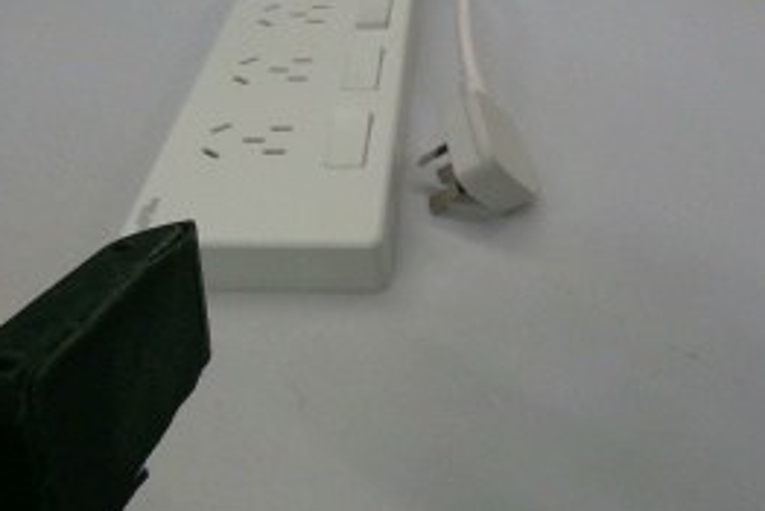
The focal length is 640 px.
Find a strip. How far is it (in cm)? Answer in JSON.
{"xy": [290, 100], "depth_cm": 24.8}
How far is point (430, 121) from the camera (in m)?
0.275
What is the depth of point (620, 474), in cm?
16.8
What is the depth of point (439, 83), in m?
0.293
